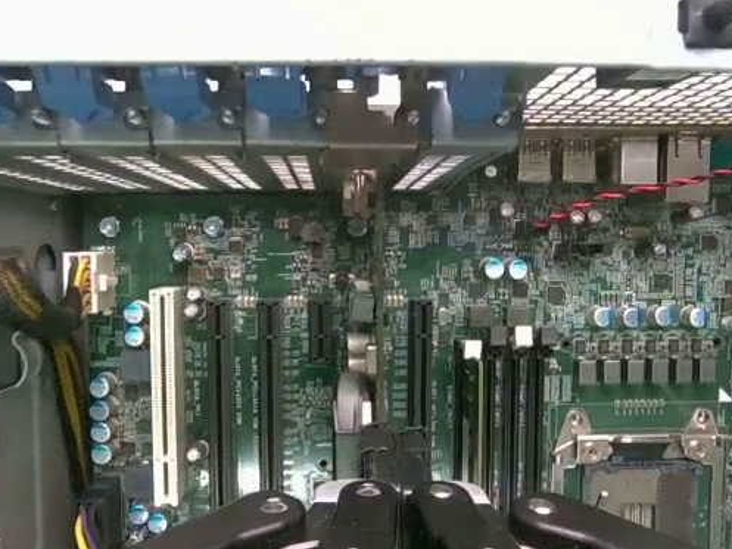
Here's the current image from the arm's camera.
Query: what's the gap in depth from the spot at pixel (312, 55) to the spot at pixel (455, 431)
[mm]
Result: 156
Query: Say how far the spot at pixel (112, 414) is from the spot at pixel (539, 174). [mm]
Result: 194
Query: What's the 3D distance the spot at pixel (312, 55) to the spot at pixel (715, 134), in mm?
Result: 189
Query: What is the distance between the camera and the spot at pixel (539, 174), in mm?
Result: 225
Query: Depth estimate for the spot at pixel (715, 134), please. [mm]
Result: 215
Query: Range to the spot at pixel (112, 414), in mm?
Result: 231
